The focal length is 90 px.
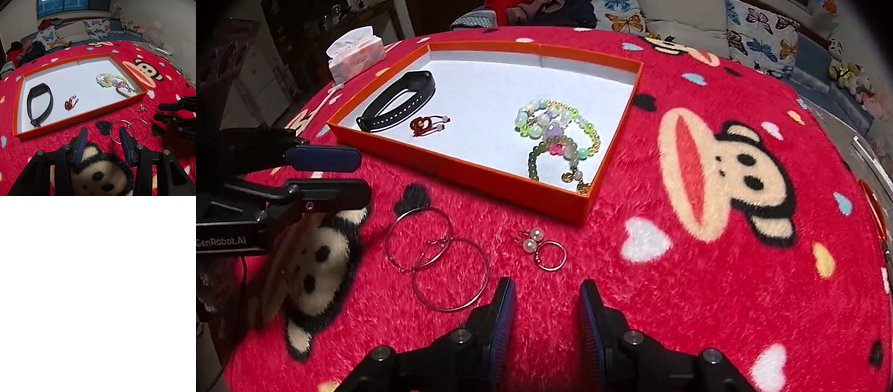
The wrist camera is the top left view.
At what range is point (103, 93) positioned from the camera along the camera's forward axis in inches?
8.47

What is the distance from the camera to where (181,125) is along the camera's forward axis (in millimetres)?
106

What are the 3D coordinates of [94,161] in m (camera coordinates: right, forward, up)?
(-0.008, 0.125, -0.103)

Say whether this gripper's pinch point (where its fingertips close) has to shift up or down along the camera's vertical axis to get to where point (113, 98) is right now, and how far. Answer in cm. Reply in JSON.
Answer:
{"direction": "up", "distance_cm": 4.4}

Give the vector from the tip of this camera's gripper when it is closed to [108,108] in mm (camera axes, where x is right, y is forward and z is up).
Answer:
(12, 43, 25)

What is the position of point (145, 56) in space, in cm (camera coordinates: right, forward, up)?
(22.9, 38.1, 21.1)

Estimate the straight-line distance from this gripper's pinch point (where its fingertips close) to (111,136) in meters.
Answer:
0.040

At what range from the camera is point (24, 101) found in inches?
7.40

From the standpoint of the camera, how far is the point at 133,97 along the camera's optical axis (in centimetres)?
17.8

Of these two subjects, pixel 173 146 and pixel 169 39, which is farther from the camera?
pixel 169 39

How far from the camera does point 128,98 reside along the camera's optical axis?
0.573ft

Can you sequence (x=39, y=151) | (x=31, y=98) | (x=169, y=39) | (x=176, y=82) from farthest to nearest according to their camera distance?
1. (x=169, y=39)
2. (x=176, y=82)
3. (x=31, y=98)
4. (x=39, y=151)

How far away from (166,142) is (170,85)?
21.6 cm

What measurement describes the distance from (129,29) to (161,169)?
247.3cm

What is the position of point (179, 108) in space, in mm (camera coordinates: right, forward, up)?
(178, 142, -18)

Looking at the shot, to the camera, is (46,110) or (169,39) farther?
(169,39)

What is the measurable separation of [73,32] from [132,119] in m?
1.803

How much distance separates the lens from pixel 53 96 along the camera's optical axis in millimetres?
202

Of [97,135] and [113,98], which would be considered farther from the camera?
[113,98]

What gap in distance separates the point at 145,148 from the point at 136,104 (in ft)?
0.506

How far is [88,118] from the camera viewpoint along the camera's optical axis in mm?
171

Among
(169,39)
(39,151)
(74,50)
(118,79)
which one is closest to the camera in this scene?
(39,151)

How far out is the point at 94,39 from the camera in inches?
59.93

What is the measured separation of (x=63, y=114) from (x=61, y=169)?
0.447 feet

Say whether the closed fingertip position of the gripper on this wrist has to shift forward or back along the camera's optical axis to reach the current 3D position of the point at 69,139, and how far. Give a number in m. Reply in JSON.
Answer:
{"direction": "forward", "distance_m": 0.020}

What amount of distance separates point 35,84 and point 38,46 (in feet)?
4.189

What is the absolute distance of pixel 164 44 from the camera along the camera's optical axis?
130.6cm
